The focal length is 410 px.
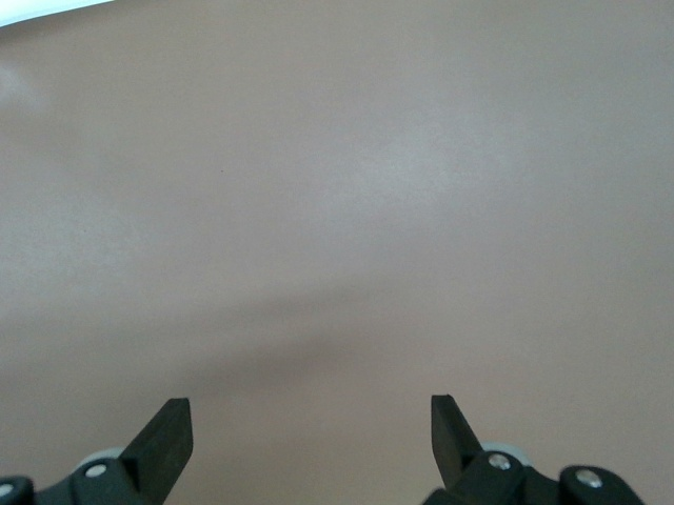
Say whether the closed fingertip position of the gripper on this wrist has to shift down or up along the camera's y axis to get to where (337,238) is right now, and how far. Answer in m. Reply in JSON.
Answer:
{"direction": "up", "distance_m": 0.084}

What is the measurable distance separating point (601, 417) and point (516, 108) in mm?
501

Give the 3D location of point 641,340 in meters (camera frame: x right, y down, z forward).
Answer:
(0.470, 0.134, 0.628)

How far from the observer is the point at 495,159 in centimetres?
61.5

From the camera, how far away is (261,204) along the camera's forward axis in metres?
0.635

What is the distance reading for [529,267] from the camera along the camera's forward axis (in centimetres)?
62.6

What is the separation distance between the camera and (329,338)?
0.647 metres

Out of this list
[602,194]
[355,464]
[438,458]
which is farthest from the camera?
[355,464]

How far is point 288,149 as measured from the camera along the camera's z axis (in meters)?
0.626

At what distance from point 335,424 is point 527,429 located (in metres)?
0.306

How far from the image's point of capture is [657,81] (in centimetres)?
59.6

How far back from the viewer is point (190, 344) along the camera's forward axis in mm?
656

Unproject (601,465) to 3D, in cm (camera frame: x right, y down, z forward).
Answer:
(41.9, 33.8, 64.4)

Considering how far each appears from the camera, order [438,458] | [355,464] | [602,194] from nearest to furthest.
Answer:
1. [438,458]
2. [602,194]
3. [355,464]

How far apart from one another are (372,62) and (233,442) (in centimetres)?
64.1

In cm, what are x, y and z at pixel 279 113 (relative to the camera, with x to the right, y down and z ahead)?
(-9.2, -21.6, 62.3)

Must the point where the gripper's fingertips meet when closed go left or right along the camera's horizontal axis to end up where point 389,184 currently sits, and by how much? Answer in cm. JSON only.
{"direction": "right", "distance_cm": 8.7}

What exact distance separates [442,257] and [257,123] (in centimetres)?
35.2

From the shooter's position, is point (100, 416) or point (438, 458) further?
point (100, 416)

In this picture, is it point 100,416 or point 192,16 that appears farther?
point 100,416

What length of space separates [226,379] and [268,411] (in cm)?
8.5

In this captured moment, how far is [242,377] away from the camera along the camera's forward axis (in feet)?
2.153

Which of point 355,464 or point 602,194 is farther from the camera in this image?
point 355,464

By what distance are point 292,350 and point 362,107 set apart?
39.4cm

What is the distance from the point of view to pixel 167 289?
2.136 feet

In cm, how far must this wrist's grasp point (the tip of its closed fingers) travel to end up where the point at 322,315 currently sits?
48.2

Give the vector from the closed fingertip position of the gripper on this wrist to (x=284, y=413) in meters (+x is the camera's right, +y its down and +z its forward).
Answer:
(-0.078, 0.200, 0.495)
